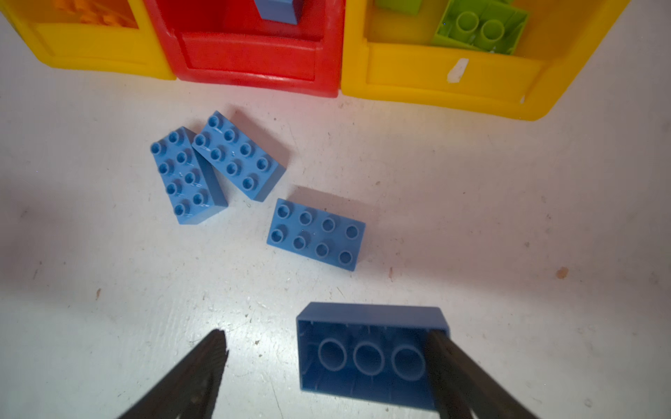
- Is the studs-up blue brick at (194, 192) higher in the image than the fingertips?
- yep
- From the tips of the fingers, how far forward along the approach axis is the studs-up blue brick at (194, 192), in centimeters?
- 9.7 cm
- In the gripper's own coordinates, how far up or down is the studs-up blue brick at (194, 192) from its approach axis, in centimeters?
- up 2.0 cm
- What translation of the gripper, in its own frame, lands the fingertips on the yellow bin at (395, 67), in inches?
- right 1.6 in, up 3.8 in, forward 3.9 in
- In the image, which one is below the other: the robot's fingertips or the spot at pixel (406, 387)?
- the spot at pixel (406, 387)
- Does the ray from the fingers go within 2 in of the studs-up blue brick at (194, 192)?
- nope
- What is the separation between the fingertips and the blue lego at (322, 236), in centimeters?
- 7.4 cm
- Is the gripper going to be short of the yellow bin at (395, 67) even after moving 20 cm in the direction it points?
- nope
